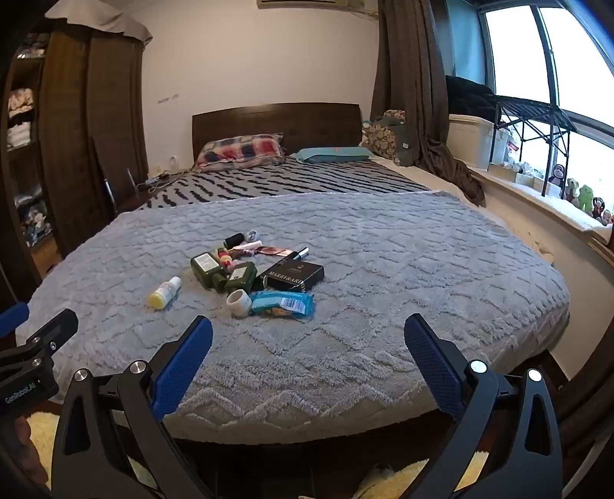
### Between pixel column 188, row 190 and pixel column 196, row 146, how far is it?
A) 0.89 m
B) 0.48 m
A

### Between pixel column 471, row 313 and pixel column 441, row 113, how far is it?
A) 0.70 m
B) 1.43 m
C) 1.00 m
B

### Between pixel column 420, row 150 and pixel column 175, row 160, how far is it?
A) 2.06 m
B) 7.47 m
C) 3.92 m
A

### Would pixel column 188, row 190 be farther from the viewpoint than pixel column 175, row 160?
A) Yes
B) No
B

